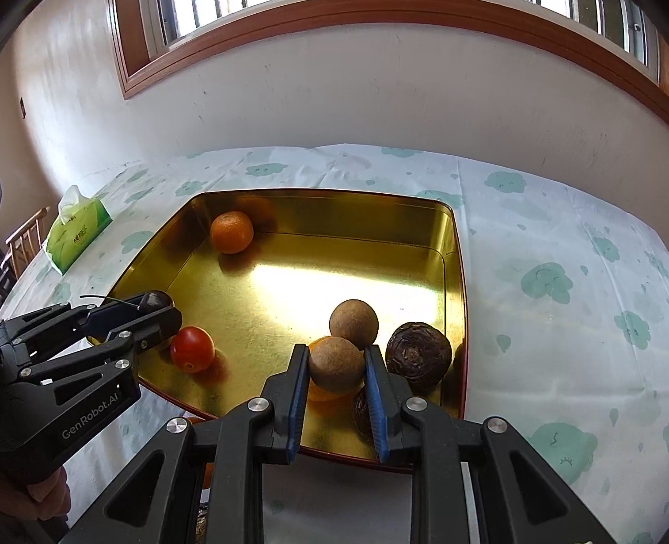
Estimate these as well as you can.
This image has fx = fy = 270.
Looking at this photo, is the brown round longan at (336, 362) farther from the camera than the surface at (457, 70)?
A. Yes
B. No
Answer: B.
farther from camera: the red tomato at (192, 348) or the surface at (353, 181)?
A. the surface at (353, 181)
B. the red tomato at (192, 348)
Answer: A.
What is the direct line distance between the dark ridged fruit at (419, 350) and the red tomato at (192, 348)?
A. 596 mm
B. 63 mm
C. 133 mm
D. 282 mm
Answer: C.
nearer the camera? the surface at (316, 141) or the surface at (202, 308)
A. the surface at (202, 308)
B. the surface at (316, 141)
Answer: A.
How far is the gold tin tray at (337, 203) away from the surface at (457, 70)?
A. 679 mm
B. 382 mm
Answer: B.
Check whether the distance from the camera to the gold tin tray at (337, 203) is below 160 mm.
A. No
B. Yes
Answer: A.
